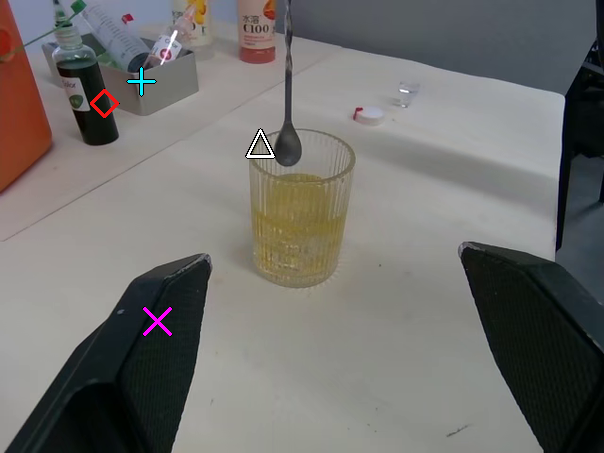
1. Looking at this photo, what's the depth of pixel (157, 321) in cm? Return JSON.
{"estimate_cm": 6.8}
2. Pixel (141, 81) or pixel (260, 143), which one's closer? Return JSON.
{"estimate": "pixel (260, 143)"}
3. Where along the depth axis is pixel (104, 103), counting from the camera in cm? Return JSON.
{"estimate_cm": 39.0}
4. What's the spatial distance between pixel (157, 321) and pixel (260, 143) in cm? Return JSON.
{"estimate_cm": 19.5}
